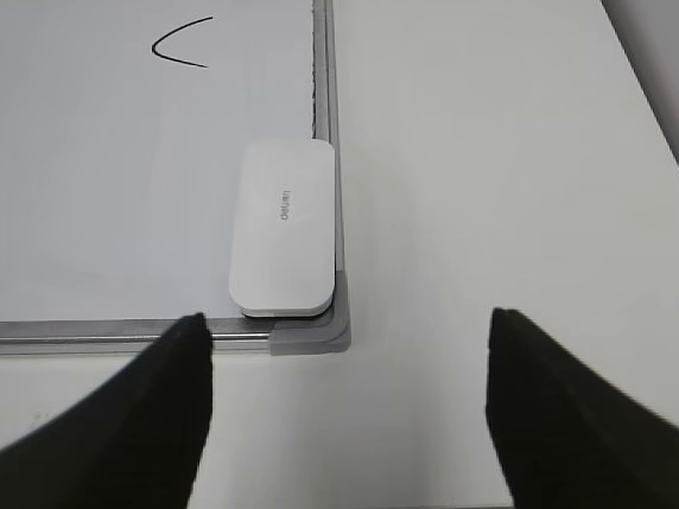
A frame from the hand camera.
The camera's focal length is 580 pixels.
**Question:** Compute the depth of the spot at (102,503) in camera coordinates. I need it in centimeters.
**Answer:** About 7.1 cm.

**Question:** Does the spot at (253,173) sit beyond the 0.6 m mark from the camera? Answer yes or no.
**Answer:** No.

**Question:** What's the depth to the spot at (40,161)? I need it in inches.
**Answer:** 16.1 in from the camera.

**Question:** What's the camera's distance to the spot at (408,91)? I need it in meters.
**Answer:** Close to 0.460 m.

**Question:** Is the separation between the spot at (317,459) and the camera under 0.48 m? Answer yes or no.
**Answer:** Yes.

